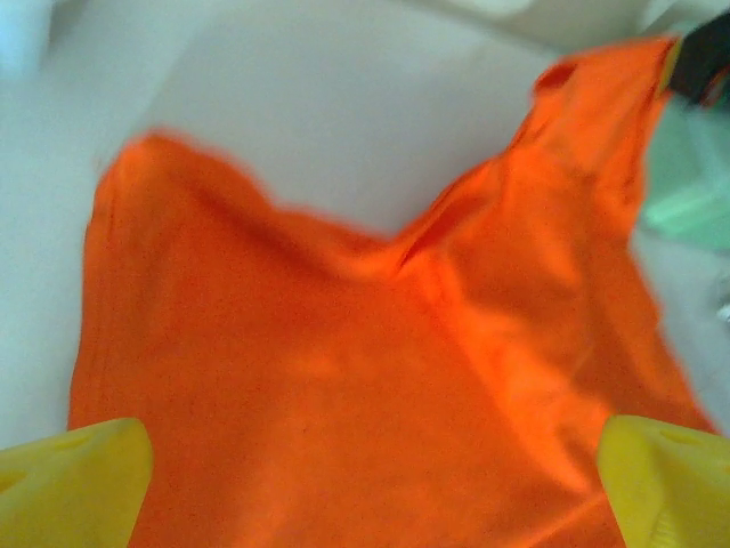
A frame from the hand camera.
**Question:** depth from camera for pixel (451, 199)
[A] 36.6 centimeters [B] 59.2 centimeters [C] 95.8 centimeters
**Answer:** A

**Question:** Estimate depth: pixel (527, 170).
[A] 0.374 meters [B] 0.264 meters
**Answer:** A

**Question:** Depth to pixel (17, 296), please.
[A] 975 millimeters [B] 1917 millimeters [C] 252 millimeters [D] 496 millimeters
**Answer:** C

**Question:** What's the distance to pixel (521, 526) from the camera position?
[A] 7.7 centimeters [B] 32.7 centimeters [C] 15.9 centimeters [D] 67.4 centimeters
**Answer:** B

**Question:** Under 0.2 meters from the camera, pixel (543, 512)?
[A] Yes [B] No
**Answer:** B

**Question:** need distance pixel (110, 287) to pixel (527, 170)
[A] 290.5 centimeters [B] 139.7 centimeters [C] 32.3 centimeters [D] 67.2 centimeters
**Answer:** C

